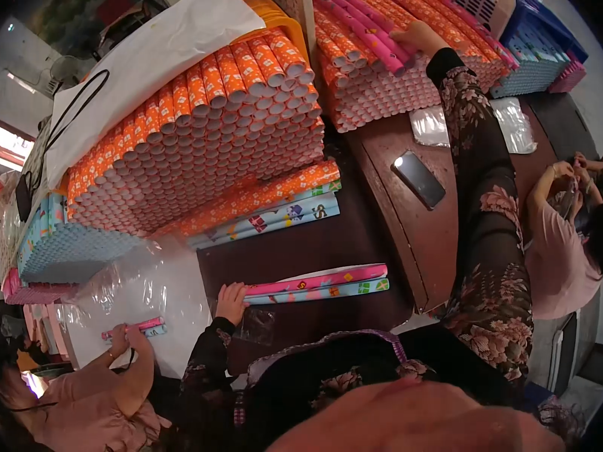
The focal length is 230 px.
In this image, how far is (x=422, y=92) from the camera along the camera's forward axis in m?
0.498

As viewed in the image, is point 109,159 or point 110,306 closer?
point 109,159

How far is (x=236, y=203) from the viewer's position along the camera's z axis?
22.98 inches

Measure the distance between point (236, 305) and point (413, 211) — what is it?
542 mm

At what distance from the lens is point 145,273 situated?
693 millimetres

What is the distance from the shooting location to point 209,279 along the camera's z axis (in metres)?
0.675

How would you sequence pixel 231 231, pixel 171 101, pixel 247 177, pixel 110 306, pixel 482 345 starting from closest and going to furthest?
1. pixel 482 345
2. pixel 171 101
3. pixel 247 177
4. pixel 231 231
5. pixel 110 306

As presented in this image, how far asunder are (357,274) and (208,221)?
16.73 inches

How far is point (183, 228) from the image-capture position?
59.3 centimetres

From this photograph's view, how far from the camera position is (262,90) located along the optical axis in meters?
0.296

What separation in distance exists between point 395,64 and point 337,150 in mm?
390

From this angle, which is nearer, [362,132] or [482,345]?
[482,345]

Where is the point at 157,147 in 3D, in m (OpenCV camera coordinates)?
(-0.243, -0.134, 0.323)

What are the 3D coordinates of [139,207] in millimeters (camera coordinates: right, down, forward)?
(-405, -46, 476)

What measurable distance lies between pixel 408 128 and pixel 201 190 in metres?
0.591

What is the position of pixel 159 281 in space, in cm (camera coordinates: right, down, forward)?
(-50.0, 19.7, 68.8)

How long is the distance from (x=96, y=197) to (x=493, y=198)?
0.660m

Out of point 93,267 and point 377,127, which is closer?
point 377,127

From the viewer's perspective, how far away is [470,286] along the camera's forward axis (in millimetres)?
178

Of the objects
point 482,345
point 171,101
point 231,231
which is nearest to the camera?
point 482,345

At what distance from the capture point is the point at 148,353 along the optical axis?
23.49 inches

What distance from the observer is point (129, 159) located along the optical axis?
12.06 inches

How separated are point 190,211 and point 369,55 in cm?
61.6
